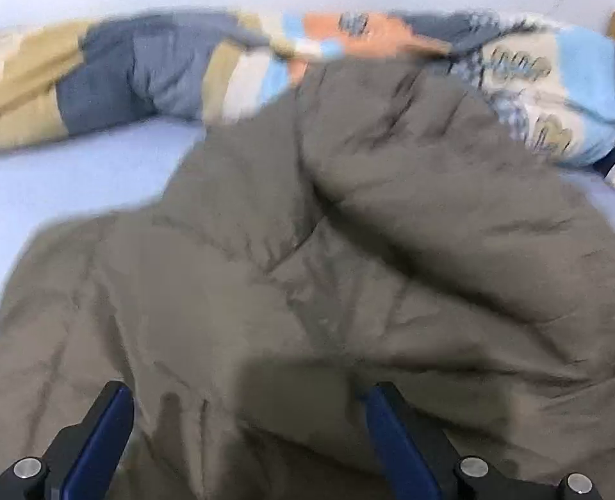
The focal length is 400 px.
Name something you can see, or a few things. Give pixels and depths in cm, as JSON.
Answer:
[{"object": "olive quilted jacket", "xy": [316, 270], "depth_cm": 14.5}]

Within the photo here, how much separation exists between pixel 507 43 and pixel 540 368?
2.016 ft

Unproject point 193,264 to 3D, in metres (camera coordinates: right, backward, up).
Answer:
(-0.044, -0.149, -0.005)

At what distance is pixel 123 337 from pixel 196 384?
38mm

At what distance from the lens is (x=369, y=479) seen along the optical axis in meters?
0.11

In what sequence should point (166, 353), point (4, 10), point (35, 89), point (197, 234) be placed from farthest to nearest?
point (4, 10)
point (35, 89)
point (197, 234)
point (166, 353)

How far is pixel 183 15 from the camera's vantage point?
0.41m

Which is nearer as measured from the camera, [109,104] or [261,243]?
[261,243]

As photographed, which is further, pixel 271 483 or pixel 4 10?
pixel 4 10

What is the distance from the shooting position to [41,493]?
0.05m

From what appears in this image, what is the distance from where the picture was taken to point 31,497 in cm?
5.0

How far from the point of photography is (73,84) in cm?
36.4

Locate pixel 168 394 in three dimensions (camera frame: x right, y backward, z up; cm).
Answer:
(-4.7, -12.3, -5.0)

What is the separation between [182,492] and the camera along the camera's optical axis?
10.5 cm

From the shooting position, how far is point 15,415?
11.0 cm

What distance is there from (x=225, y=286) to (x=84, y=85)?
37.4cm

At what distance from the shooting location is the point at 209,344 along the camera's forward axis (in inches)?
5.04

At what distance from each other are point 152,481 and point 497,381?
11.9cm
